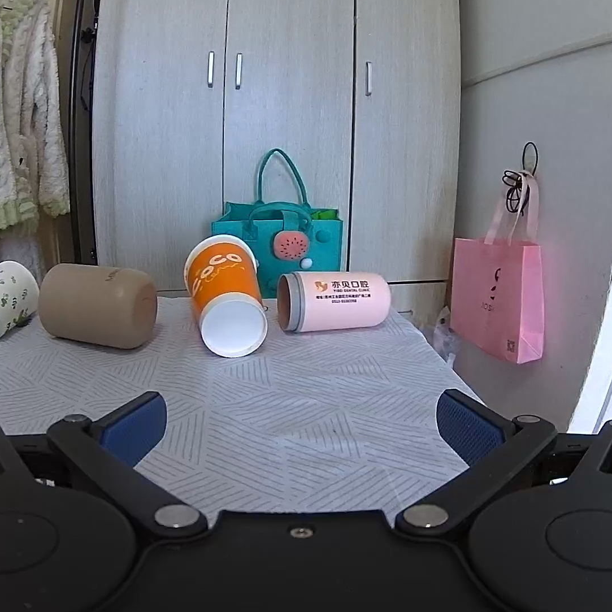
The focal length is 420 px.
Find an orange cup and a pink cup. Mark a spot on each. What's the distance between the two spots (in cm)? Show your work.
Orange cup: at (226, 297), depth ≈ 36.4 cm
Pink cup: at (335, 302), depth ≈ 42.4 cm
Gap across the image ≈ 10.0 cm
Depth gap = 42.4 − 36.4 = 6.0 cm
Distance = √(gap across the image² + depth gap²) = √(10.0² + 6.0²) = 11.7 cm
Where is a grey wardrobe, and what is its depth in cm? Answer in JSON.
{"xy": [278, 92], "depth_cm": 102.4}
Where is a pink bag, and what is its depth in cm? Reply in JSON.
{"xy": [499, 296], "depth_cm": 91.1}
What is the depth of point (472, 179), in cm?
117.2
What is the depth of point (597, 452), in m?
0.065
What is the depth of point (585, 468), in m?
0.061
